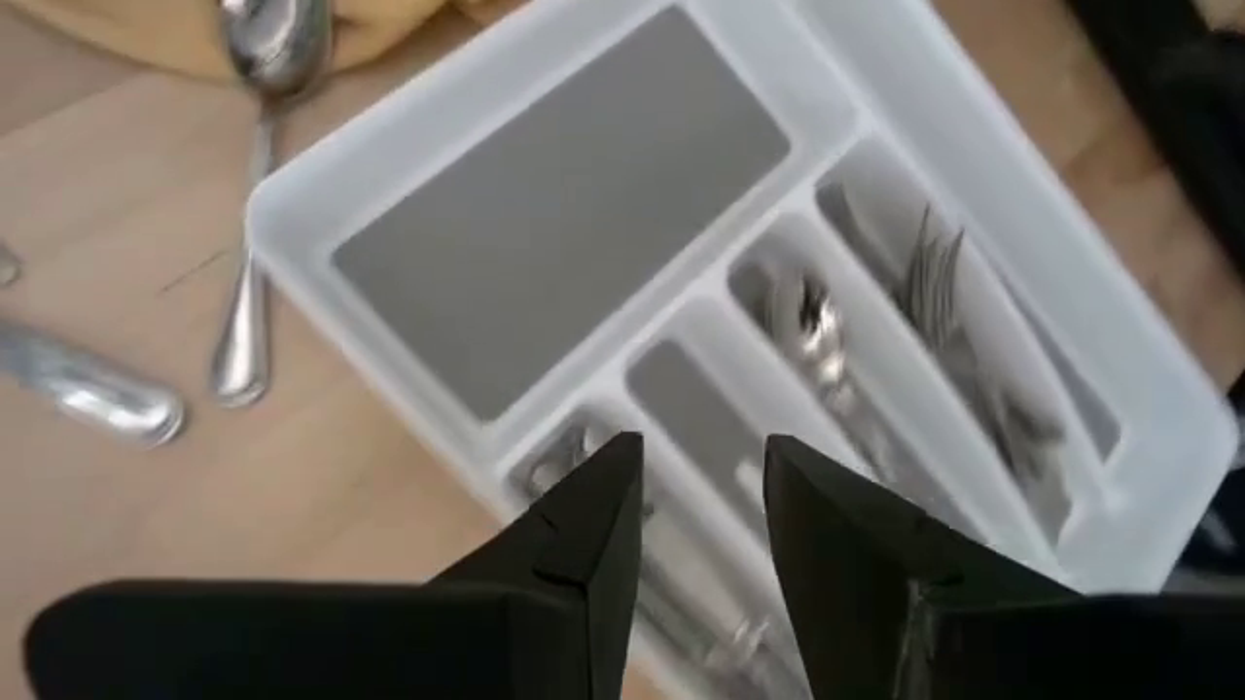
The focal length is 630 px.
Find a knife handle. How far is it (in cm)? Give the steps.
Position in the image: (88, 391)
Opposite edges: (72, 417), (99, 354)
Size in the image = √((99 - 72)² + (417 - 354)²) = 69 px
True size ≈ 2.4 cm
Depth = focal length · true size / size in the image = 630 · 2.4 / 69 = 21.9 cm
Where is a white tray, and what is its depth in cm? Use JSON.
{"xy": [372, 144], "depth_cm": 22.8}
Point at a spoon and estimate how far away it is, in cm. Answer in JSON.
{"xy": [242, 349], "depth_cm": 24.1}
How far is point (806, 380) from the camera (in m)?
0.283
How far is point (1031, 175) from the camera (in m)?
0.314
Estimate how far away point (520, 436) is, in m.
0.233
